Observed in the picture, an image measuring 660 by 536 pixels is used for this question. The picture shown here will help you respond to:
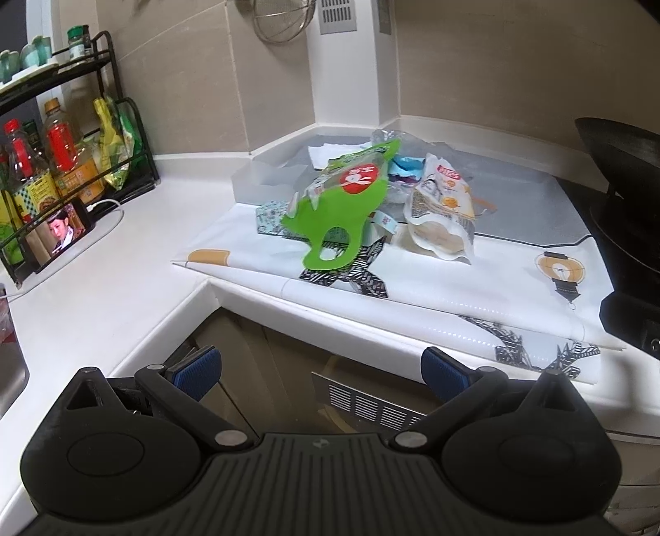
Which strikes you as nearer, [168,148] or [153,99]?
[153,99]

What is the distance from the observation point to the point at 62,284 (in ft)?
1.125

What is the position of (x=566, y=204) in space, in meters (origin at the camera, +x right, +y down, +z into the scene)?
(0.353, -0.104, 0.336)

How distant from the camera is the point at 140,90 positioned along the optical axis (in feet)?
1.592

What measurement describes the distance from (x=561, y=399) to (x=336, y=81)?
2.110ft

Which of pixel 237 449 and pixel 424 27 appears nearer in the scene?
pixel 237 449

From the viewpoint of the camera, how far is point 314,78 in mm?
550

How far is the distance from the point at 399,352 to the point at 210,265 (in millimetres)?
212

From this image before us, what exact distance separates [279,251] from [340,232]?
0.223ft

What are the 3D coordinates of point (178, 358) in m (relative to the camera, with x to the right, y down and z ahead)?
(-0.161, 0.091, 0.301)

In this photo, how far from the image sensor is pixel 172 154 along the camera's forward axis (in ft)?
1.871

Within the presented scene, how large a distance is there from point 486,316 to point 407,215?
0.123m

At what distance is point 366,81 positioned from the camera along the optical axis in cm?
51.3

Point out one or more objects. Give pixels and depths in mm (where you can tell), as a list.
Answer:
- black wok [619, 165]
- phone [62, 233]: 419 mm
- patterned white mat [454, 285]: 250 mm

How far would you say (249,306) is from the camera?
0.295 m

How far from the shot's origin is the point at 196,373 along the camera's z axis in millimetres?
112

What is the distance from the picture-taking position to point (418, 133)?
64.8 cm

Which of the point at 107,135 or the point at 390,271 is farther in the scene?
the point at 107,135
